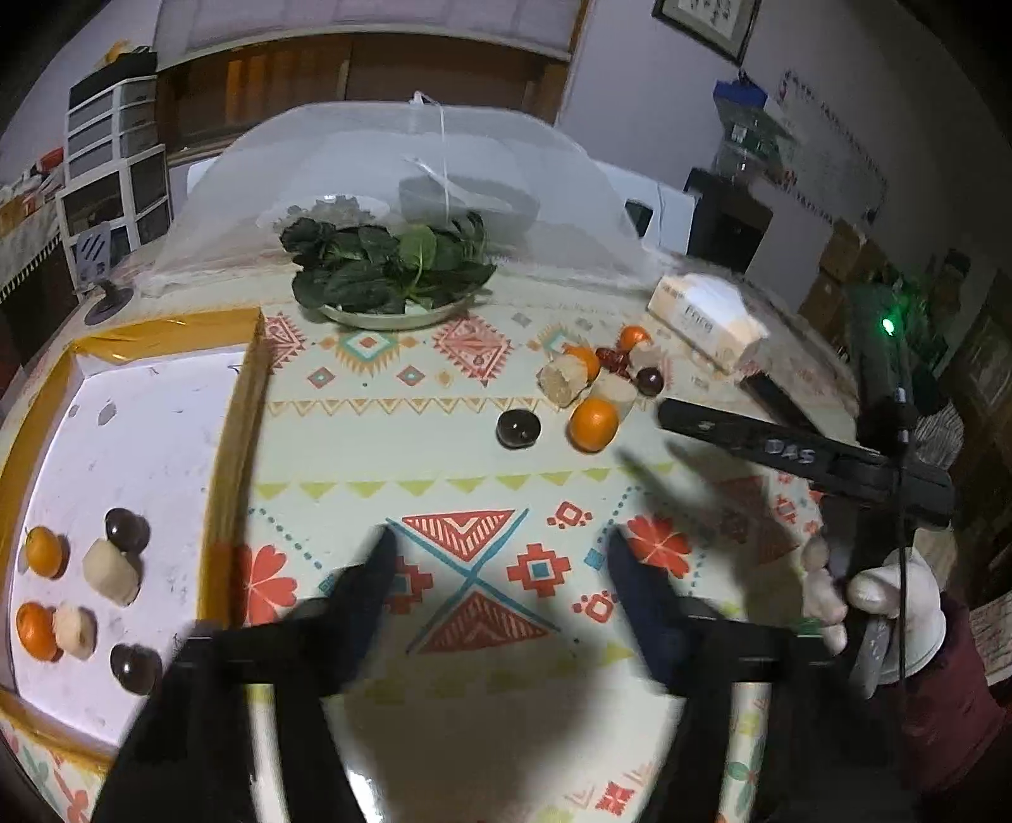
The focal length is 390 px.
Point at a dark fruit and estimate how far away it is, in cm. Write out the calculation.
Location: (517, 428)
Endpoints: (495, 429), (541, 429)
Size in pixels = 541 - 495 = 46 px
Real size ≈ 3.0 cm
Distance from the camera = focal length × real size / size in pixels = 390 × 3.0 / 46 = 25.4 cm
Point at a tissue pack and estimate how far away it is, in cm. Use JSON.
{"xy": [708, 320], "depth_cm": 39.4}
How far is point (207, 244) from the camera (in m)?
0.33
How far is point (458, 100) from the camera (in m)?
1.02
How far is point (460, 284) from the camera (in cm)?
32.8
